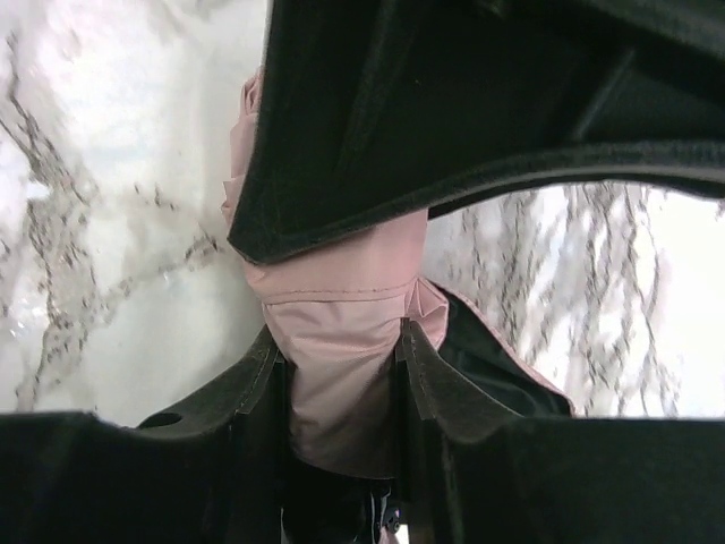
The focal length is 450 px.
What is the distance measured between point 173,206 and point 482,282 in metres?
0.126

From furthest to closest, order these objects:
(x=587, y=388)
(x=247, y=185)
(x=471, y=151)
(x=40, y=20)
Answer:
(x=587, y=388) > (x=40, y=20) > (x=247, y=185) > (x=471, y=151)

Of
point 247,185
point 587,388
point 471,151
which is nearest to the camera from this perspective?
point 471,151

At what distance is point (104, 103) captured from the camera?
137 mm

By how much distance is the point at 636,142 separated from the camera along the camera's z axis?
0.221 ft

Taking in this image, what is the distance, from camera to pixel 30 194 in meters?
0.134

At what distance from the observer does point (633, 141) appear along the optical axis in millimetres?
67

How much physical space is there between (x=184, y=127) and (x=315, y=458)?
11.1 centimetres

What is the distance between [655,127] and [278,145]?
7.0 cm

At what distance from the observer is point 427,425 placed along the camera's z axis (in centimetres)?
7.2

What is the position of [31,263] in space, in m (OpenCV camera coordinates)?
(-0.104, -0.003, 0.136)

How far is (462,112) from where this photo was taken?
0.260 feet

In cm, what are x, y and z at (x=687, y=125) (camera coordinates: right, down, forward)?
(4.7, -2.2, 6.4)

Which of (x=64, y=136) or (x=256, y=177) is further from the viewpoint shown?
(x=64, y=136)

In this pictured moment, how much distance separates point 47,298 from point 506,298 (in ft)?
0.574

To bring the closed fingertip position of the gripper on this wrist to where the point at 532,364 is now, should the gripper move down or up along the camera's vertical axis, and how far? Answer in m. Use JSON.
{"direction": "down", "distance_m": 0.023}

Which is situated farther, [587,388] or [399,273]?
[587,388]

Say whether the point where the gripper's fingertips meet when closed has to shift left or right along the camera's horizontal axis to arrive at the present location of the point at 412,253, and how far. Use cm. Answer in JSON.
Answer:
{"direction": "right", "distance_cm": 1.9}

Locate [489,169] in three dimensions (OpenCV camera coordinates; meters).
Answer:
(0.023, -0.019, 0.081)

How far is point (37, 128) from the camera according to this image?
5.20 inches

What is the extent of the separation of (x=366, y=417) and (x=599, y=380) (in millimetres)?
165

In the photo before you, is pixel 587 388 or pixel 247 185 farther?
pixel 587 388

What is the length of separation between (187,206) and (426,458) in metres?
0.116

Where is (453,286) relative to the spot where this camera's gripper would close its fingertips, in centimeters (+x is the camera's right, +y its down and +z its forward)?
(4.3, -1.5, 4.0)

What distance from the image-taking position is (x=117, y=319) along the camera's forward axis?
0.147 metres

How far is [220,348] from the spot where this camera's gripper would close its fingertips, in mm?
48

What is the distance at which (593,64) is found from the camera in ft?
0.215
